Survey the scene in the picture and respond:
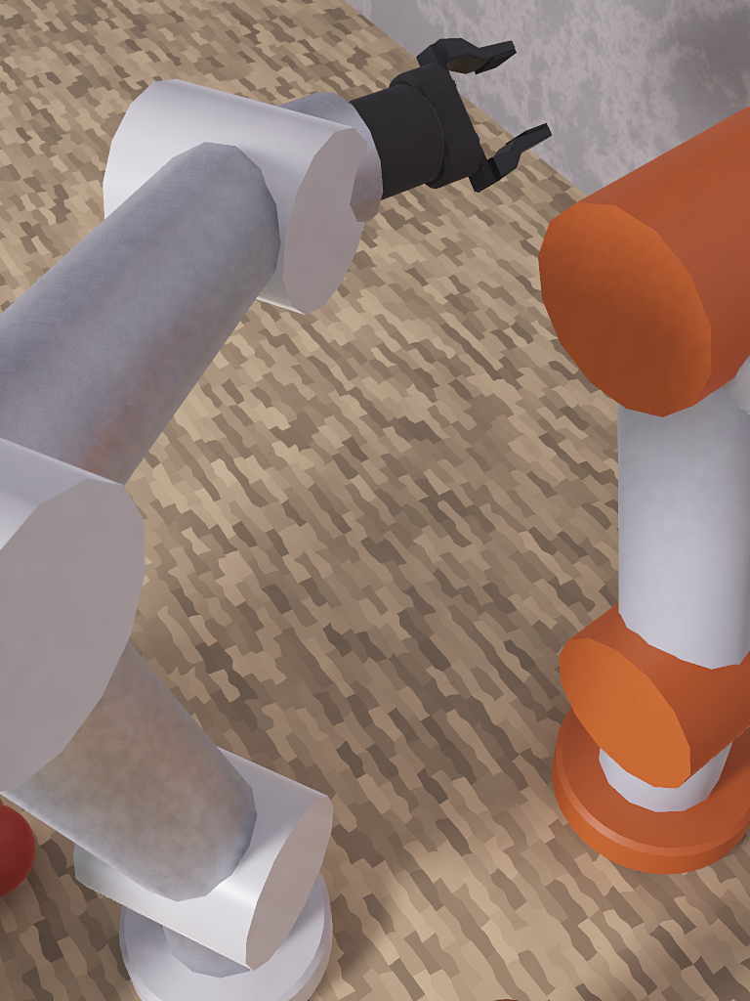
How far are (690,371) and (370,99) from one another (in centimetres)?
28.4

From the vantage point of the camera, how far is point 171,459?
1.15 metres

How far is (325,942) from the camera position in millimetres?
832

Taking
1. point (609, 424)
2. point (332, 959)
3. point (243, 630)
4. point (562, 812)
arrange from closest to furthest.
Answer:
point (332, 959), point (562, 812), point (243, 630), point (609, 424)

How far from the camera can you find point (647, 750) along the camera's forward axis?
2.609ft

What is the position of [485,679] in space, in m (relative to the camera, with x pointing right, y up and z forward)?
(0.084, -0.135, 0.996)

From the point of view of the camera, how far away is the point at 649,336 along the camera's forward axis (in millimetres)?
600

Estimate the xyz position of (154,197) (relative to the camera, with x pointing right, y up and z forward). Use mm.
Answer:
(-102, 141, 614)

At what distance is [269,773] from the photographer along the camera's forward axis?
0.76 m

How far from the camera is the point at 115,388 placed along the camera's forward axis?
48.9 centimetres

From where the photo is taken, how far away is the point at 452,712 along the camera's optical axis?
97.8cm

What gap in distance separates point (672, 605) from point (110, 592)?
0.40 metres

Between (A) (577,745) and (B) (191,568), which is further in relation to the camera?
(B) (191,568)

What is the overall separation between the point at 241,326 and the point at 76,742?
32.15 inches

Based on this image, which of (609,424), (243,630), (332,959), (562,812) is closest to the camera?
(332,959)

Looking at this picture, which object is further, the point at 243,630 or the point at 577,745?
the point at 243,630

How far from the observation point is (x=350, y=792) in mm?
936

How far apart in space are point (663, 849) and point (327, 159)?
493mm

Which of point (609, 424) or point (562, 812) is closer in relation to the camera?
point (562, 812)

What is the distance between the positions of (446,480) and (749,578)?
0.43m

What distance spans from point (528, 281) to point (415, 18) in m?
0.43

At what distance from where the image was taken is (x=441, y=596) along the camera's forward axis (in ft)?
3.44

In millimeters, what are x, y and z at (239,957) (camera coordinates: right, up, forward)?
(-73, -248, 717)
